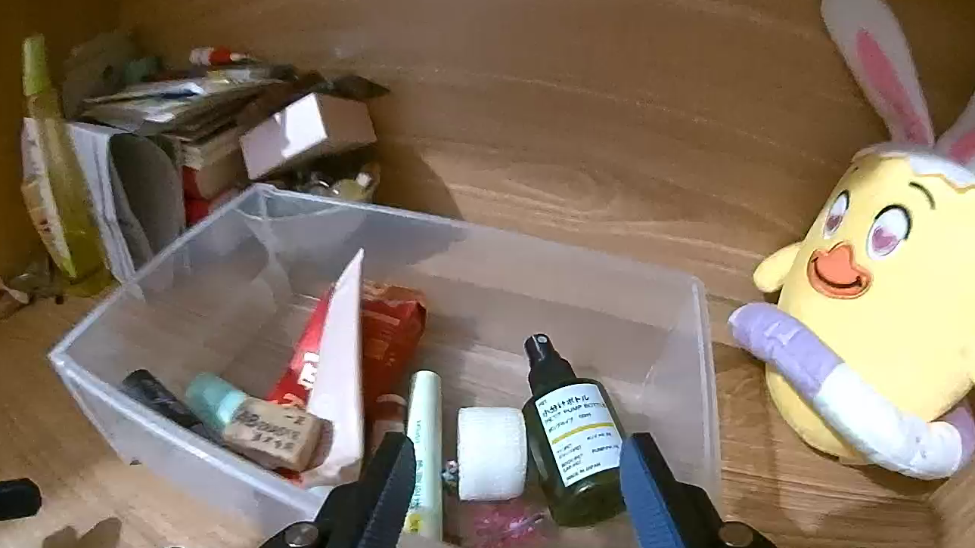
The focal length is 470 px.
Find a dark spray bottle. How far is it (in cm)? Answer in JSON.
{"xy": [575, 436], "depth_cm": 17.6}
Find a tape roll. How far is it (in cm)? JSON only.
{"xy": [491, 436], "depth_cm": 17.7}
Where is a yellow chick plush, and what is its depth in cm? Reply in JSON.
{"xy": [902, 276], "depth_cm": 15.3}
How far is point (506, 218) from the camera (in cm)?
34.0
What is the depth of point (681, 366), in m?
0.197
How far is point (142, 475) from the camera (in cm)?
17.3
